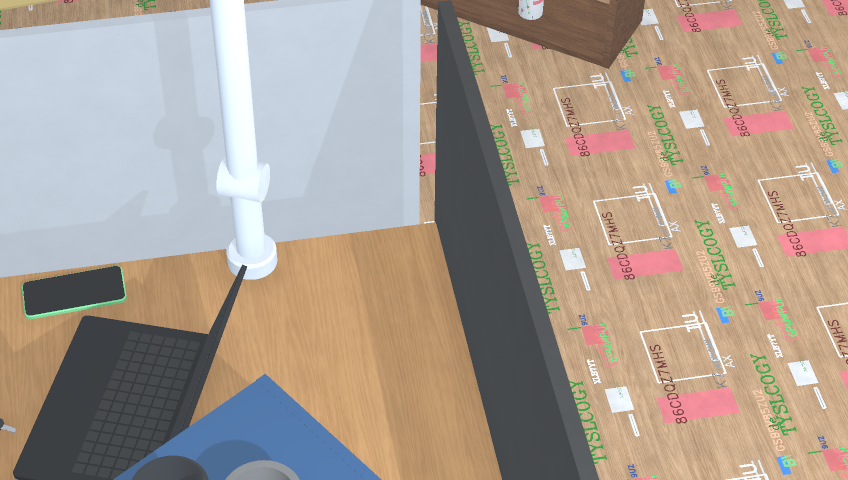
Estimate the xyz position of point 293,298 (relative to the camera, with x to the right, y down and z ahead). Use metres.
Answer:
(-0.205, 0.092, 2.459)

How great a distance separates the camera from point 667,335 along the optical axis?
10.742 feet

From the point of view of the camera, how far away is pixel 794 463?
120.32 inches

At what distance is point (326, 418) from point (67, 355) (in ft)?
1.340

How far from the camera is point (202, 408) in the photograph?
7.586ft

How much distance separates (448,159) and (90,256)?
833mm

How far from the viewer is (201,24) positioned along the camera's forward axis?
8.257 ft

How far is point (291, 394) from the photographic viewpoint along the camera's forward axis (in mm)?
2331

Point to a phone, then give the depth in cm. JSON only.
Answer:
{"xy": [73, 292], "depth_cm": 245.4}

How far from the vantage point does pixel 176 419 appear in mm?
2283

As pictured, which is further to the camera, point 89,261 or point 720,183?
point 720,183

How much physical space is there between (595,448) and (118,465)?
45.31 inches

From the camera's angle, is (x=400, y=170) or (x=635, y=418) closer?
(x=400, y=170)

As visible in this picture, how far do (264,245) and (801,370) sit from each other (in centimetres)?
129.0

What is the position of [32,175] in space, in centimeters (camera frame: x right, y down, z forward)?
(-67.0, -11.0, 268.6)

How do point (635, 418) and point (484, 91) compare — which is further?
point (484, 91)

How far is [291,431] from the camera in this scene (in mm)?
1915

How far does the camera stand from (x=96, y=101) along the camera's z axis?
2593 millimetres
